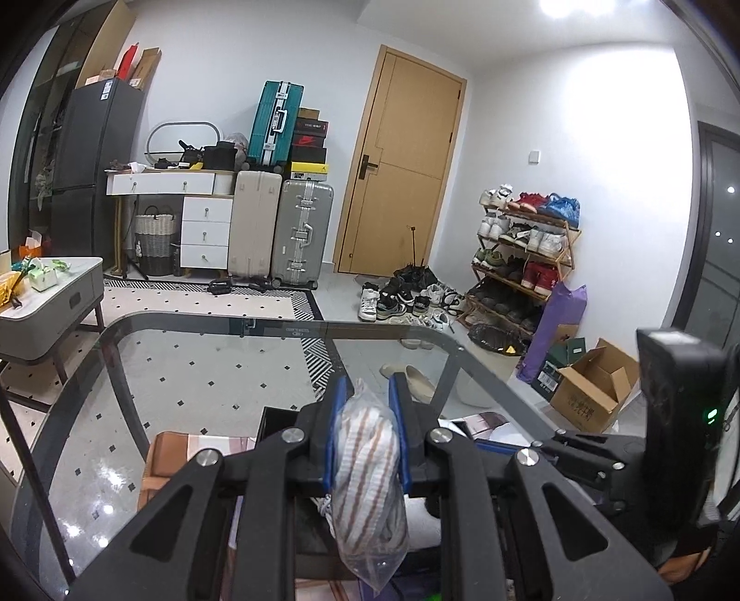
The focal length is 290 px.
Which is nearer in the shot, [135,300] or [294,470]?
[294,470]

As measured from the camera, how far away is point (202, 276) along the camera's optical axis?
1754mm

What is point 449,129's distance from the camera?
89.63 inches

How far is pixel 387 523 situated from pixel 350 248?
2.50m

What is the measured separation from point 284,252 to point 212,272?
21.74 inches

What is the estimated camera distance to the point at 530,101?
1.50 m

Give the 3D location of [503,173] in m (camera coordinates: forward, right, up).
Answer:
(1.894, 1.078, 1.062)

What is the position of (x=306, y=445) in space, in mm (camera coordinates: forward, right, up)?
(77, -19, -42)

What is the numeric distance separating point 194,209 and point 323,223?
0.89 metres

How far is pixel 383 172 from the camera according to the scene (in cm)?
229.1

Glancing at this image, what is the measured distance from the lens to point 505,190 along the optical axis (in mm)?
1589

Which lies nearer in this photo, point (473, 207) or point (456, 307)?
point (456, 307)

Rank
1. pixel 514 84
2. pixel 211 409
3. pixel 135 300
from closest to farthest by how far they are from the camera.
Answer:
pixel 211 409 < pixel 135 300 < pixel 514 84

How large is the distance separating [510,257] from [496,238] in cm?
19.3

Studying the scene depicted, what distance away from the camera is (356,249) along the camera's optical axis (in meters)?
2.52

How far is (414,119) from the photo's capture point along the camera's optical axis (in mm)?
2142

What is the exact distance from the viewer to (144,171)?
1.25 meters

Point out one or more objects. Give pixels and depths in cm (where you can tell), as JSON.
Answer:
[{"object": "wooden door", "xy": [402, 162], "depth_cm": 230.2}, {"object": "shoe rack", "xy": [522, 259], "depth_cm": 160.3}, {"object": "glass table", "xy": [185, 370]}, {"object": "open cardboard box", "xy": [592, 393], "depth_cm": 86.7}, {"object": "grey side table", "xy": [51, 305]}]
